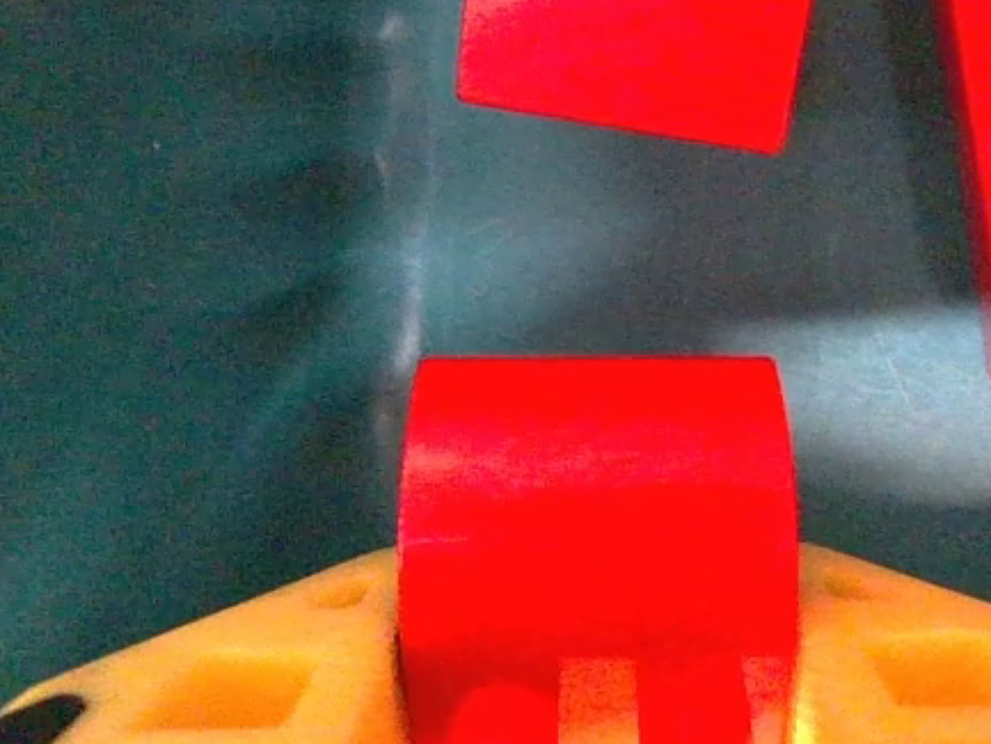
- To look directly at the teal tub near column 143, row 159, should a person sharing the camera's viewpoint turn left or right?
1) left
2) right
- 1
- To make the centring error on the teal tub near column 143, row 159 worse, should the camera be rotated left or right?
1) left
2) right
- 2
